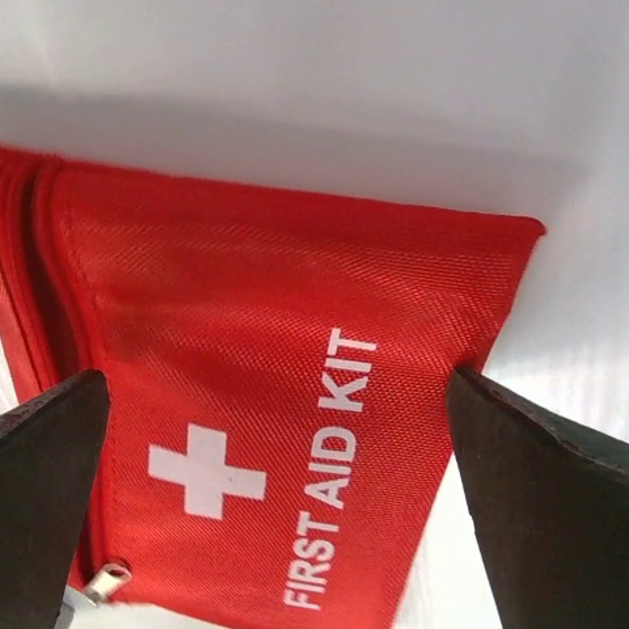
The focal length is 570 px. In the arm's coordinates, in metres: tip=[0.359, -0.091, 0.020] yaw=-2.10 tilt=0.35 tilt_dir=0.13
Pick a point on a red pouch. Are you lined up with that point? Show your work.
Red pouch: at (275, 313)
Going straight down, the gripper lands at: (275, 379)
Offset right in the picture ~ 0.000 m
Offset up in the picture ~ 0.021 m
Picture right, in the arm's axes = (cos(yaw), sin(yaw)) = (cos(-2.10), sin(-2.10)) = (-0.505, -0.863)
Picture up, in the arm's axes = (-sin(yaw), cos(yaw)) = (0.863, -0.505)
Move = offset right * picture right + offset up * picture up = 0.000 * (-0.505, -0.863) + 0.021 * (0.863, -0.505) = (0.018, -0.011) m
Goal = tip + move = (0.359, -0.091) + (0.018, -0.011) = (0.377, -0.102) m
Distance to move = sqrt(0.018**2 + (-0.011)**2) = 0.021 m
Lined up (within 0.02 m)? 0.021 >= 0.02, so no
